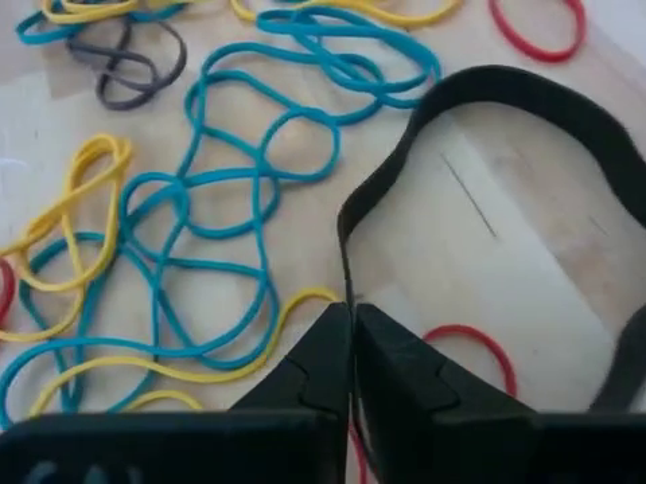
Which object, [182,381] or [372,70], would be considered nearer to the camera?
[182,381]

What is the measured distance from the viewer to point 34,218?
139 mm

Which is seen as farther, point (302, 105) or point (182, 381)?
point (302, 105)

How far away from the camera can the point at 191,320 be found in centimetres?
12.6

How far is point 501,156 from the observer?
0.146m

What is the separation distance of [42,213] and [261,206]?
0.072m

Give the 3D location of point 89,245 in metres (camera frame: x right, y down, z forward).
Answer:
(-0.075, 0.001, 0.138)

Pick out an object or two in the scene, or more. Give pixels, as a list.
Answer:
- wide black band (633,203)

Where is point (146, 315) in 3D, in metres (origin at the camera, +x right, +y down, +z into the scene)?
(-0.052, 0.022, 0.127)

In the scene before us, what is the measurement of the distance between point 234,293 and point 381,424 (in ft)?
0.213

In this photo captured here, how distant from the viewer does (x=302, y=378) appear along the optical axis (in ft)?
0.219

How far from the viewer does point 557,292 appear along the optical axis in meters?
0.125

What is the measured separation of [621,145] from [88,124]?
0.185 metres

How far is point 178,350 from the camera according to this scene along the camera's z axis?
119 millimetres

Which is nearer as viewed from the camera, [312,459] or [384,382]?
[312,459]

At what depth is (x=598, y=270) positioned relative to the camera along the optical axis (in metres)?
0.127

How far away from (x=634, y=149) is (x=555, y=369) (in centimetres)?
7.5

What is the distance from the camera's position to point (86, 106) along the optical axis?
0.166 m
